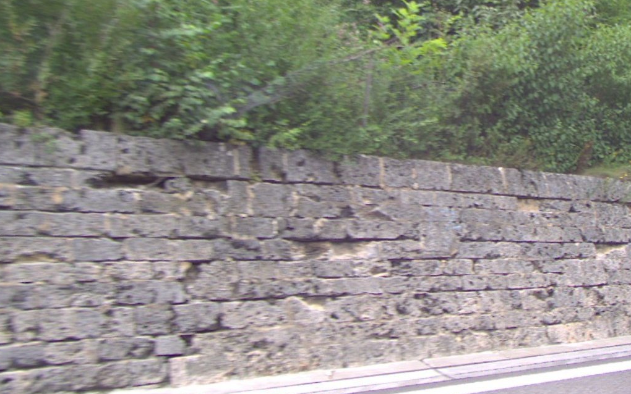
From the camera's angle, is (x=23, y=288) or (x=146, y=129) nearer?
(x=23, y=288)

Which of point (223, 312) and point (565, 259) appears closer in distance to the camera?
point (223, 312)

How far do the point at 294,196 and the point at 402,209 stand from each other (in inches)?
51.9

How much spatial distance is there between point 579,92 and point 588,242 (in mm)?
2087

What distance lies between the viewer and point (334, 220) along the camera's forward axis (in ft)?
21.8

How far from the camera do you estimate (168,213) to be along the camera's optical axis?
5.98m

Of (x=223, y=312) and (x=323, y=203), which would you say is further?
(x=323, y=203)

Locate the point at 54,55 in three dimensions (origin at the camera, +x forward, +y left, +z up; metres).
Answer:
(6.08, 2.39, 1.24)

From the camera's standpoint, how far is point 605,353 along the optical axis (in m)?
4.74

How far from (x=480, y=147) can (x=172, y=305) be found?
459 cm

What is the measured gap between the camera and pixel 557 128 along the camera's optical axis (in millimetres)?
8600

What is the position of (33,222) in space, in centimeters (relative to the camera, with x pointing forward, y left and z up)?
(552, 236, -22)

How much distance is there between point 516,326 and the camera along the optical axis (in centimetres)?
726

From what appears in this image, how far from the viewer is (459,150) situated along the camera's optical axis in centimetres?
800

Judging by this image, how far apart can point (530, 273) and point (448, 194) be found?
1547 mm

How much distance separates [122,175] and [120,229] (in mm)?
508

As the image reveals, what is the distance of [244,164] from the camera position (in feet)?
21.3

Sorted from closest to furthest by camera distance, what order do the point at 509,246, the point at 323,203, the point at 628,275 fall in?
1. the point at 628,275
2. the point at 323,203
3. the point at 509,246

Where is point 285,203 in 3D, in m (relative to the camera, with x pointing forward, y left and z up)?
(6.50, 0.30, -0.07)

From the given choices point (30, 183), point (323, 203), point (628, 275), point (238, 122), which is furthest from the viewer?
point (323, 203)

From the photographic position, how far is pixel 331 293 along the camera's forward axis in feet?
21.0

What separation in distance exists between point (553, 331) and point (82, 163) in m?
5.76

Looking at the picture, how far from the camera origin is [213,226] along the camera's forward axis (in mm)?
6072
